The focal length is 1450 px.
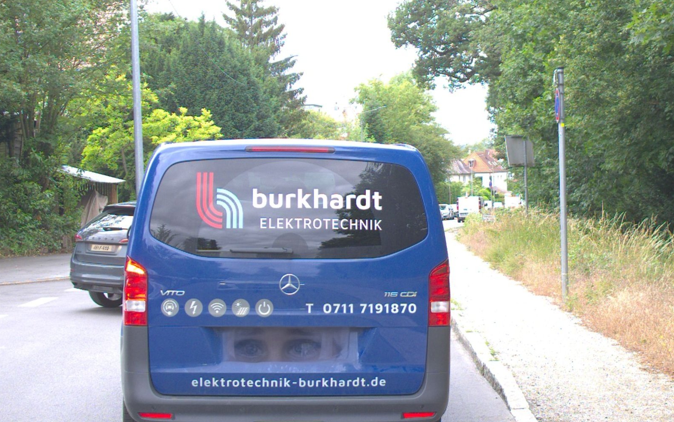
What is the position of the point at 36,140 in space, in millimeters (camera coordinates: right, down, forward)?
(-7804, -1807, 37750)

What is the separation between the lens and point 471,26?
7364cm

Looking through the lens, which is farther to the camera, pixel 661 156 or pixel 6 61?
pixel 6 61

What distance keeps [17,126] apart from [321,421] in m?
29.0

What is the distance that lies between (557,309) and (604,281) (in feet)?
2.16

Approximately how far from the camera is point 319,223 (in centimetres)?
776

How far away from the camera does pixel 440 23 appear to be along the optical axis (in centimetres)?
7734

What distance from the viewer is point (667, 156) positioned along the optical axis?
2564 centimetres

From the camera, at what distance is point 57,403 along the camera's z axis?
34.9 ft

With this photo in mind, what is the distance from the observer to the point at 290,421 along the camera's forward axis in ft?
24.9

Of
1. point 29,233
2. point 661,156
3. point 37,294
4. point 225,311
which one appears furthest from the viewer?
point 29,233

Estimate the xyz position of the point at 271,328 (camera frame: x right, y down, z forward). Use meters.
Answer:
(-0.34, 0.61, 7.56)

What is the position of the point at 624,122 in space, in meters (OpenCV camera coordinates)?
(4.74, -1.45, 23.89)

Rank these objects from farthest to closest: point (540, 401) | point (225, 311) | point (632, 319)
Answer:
point (632, 319)
point (540, 401)
point (225, 311)

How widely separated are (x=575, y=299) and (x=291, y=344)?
10197mm

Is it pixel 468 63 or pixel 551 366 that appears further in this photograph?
pixel 468 63

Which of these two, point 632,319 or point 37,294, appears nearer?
point 632,319

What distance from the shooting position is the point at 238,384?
754 centimetres

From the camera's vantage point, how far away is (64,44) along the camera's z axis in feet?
103

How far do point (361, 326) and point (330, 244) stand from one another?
18.2 inches

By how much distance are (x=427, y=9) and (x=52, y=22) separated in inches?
1894

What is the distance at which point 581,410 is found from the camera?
10143 mm

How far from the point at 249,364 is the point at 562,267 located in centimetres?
1307
